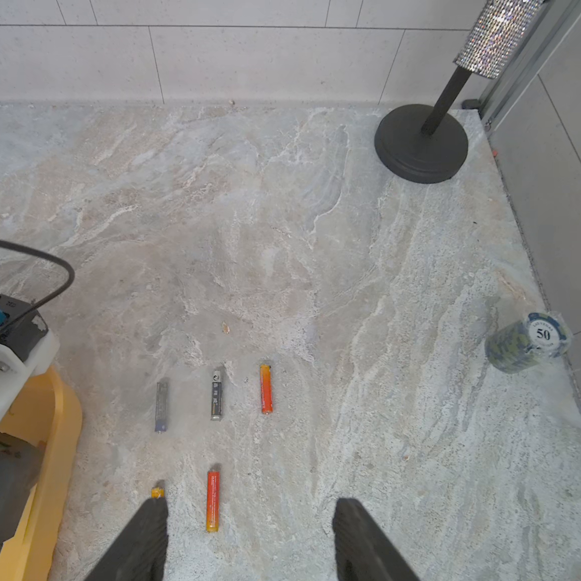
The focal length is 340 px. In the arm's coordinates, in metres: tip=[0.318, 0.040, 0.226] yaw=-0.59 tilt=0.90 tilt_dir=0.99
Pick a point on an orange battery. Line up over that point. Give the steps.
Orange battery: pixel (266, 369)
Going straight down, the gripper lands at: (251, 497)
Error right in the image ≈ 0.013 m
Error up in the image ≈ 0.103 m
Image right, in the arm's axes = (cos(yaw), sin(yaw)) = (cos(-0.59), sin(-0.59)) = (0.831, -0.556)
Image up, in the arm's axes = (-sin(yaw), cos(yaw)) = (0.556, 0.831)
Move = error right * image right + error up * image up = 0.013 * (0.831, -0.556) + 0.103 * (0.556, 0.831) = (0.068, 0.078) m
Target = tip + move = (0.318, 0.040) + (0.068, 0.078) = (0.386, 0.118) m
Length of the move = sqrt(0.068^2 + 0.078^2) = 0.103 m
Lined up already (within 0.02 m)? 0.103 >= 0.02, so no
